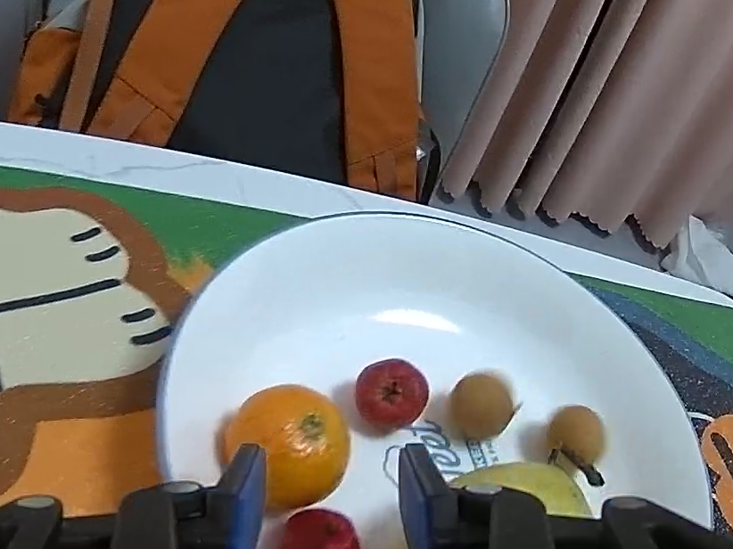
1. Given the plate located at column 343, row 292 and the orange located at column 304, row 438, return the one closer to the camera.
The orange
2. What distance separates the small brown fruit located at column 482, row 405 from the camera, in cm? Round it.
24 cm
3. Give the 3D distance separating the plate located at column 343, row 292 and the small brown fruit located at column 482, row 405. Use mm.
71 mm
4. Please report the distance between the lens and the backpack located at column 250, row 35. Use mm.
512 mm
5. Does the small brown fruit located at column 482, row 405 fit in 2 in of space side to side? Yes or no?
Yes
